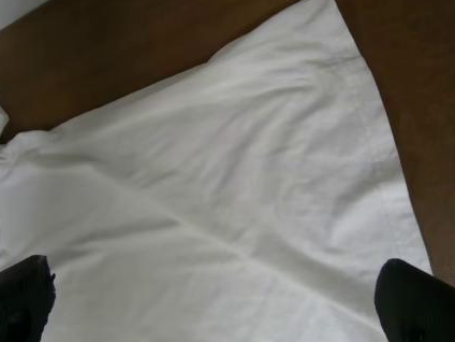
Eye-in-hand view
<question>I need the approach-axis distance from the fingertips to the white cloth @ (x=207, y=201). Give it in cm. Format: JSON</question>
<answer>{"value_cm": 21.4}</answer>
